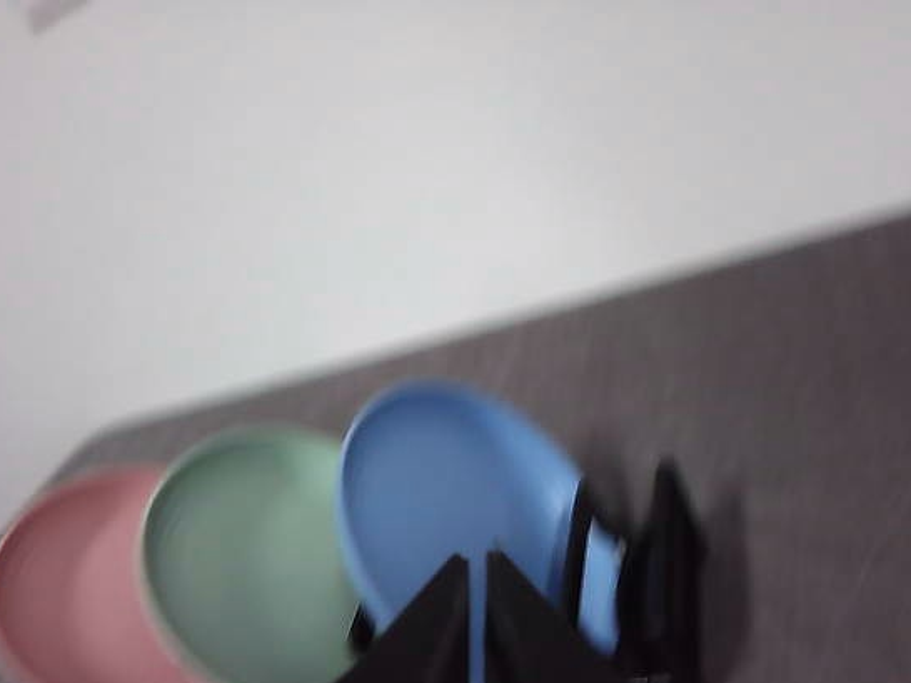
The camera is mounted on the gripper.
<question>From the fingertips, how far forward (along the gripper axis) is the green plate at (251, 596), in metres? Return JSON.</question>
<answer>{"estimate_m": 0.28}</answer>
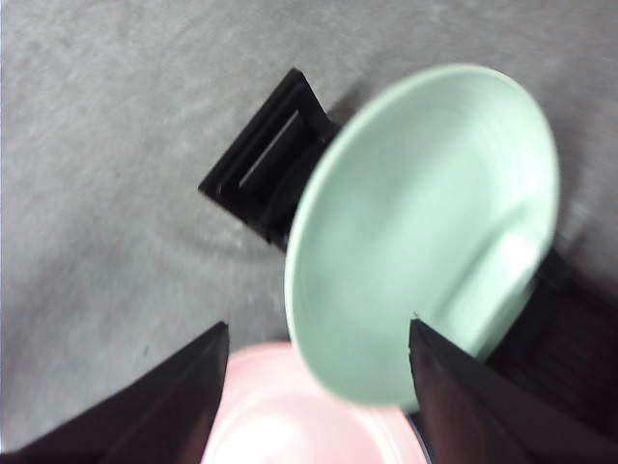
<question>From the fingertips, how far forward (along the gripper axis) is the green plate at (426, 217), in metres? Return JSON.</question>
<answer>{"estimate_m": 0.15}</answer>
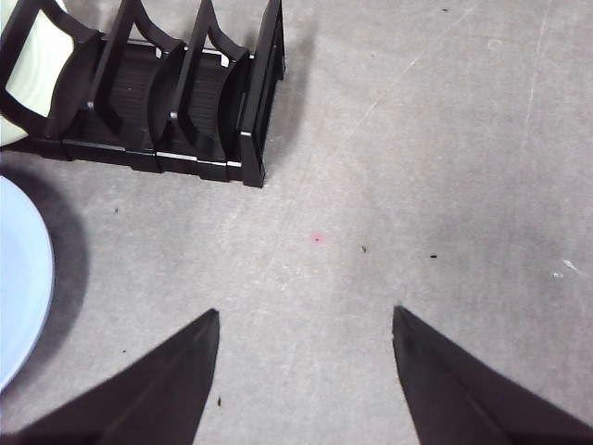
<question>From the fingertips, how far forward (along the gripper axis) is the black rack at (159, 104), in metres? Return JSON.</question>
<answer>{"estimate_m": 0.23}</answer>
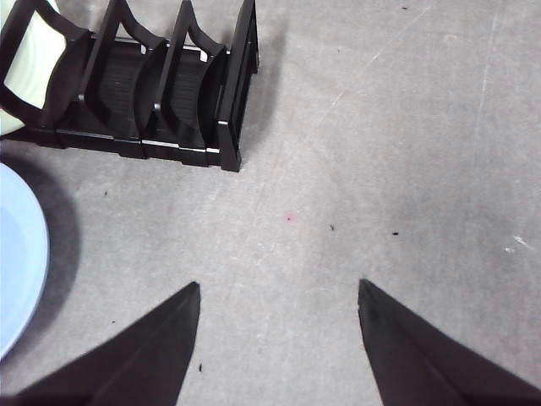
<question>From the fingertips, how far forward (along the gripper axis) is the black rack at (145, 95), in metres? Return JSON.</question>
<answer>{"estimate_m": 0.23}</answer>
